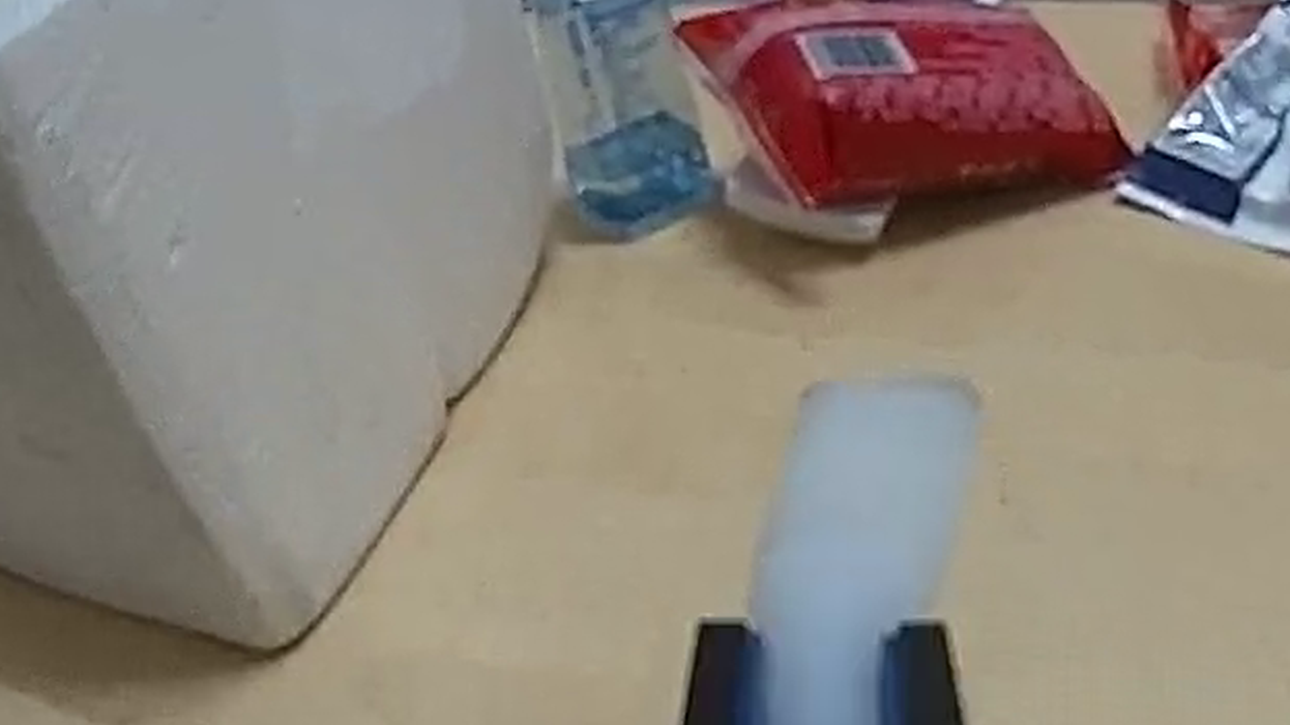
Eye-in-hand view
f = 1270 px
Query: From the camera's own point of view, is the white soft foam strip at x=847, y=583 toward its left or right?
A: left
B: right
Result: B
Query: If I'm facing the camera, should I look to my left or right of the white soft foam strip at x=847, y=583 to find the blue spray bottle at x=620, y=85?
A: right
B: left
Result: A
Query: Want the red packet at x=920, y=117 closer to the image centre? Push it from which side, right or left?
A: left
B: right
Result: B
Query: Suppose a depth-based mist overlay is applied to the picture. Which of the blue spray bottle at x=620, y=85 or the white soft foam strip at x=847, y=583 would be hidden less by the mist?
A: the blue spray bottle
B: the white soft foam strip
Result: B
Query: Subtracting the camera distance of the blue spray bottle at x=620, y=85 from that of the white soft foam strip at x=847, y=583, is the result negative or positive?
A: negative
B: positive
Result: A
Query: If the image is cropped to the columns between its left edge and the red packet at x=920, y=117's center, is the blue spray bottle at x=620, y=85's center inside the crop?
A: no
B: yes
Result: B
